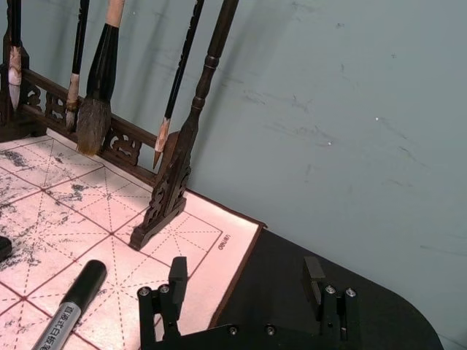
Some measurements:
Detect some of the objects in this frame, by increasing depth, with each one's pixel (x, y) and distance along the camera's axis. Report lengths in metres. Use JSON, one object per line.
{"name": "black marker pen", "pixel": [87, 285], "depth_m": 0.238}
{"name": "black plastic object", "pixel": [90, 280], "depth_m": 0.243}
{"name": "black plastic object", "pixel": [195, 19], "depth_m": 0.248}
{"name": "black plastic object", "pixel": [82, 17], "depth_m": 0.284}
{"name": "black plastic object", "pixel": [101, 79], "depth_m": 0.288}
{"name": "calligraphy brush", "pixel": [94, 119], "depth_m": 0.300}
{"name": "black plastic object", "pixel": [14, 29], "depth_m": 0.315}
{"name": "calligraphy brush", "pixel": [73, 92], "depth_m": 0.317}
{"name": "white calligraphy practice mat", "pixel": [62, 209], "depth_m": 0.318}
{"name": "calligraphy brush", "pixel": [14, 75], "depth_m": 0.334}
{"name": "wooden brush stand", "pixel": [41, 106], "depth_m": 0.436}

